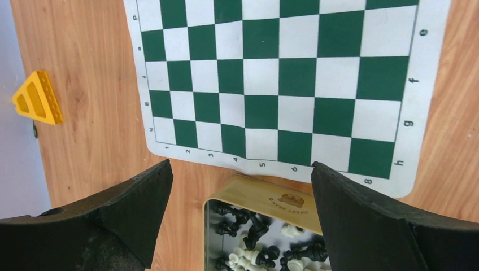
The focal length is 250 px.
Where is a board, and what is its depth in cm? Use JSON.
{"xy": [284, 84], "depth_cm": 24.8}
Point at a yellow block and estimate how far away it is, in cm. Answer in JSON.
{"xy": [34, 99], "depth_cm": 44.9}
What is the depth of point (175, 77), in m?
0.31
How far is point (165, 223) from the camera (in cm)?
40.2
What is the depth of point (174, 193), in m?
0.37
